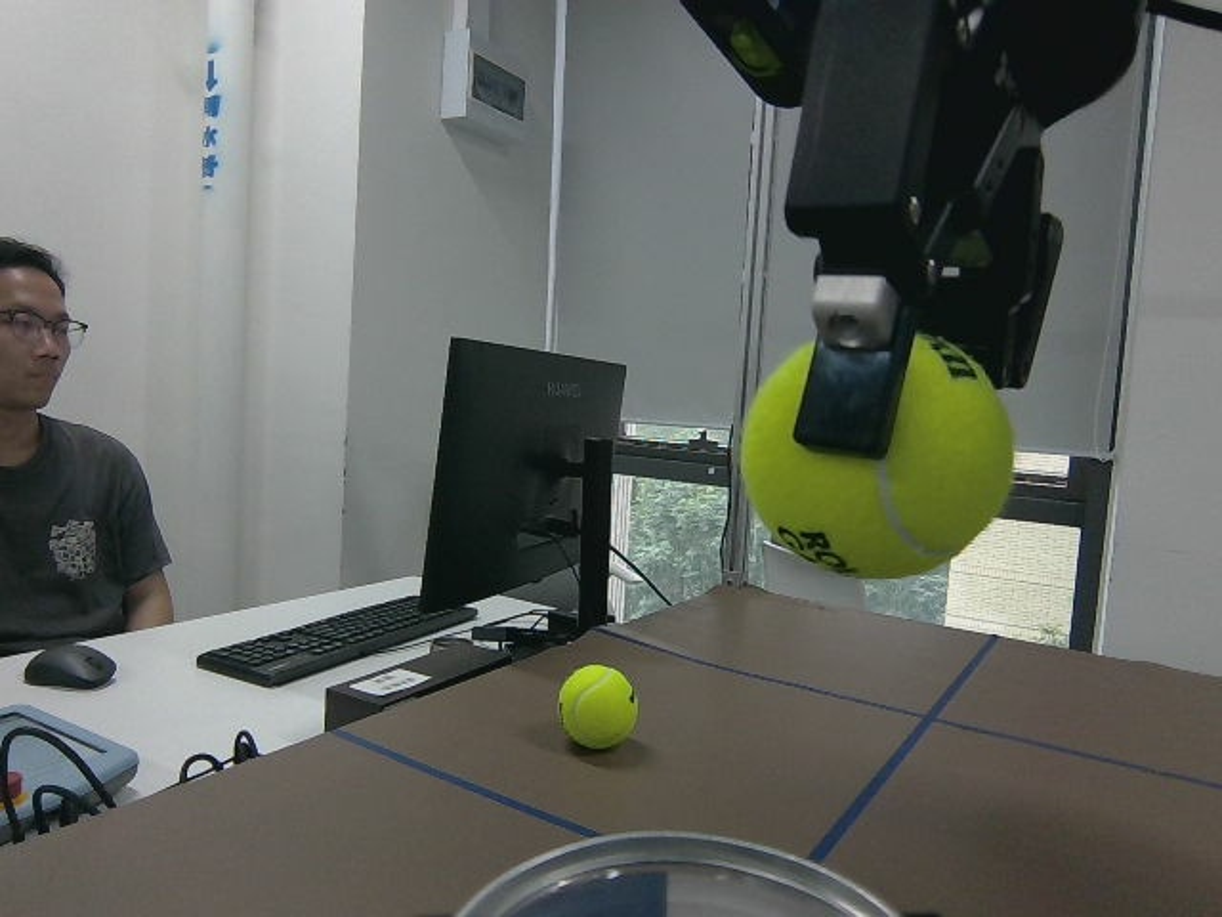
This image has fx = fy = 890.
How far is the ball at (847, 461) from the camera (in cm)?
21.2
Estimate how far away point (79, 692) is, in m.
1.054
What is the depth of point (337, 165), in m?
2.304
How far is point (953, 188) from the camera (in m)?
0.206
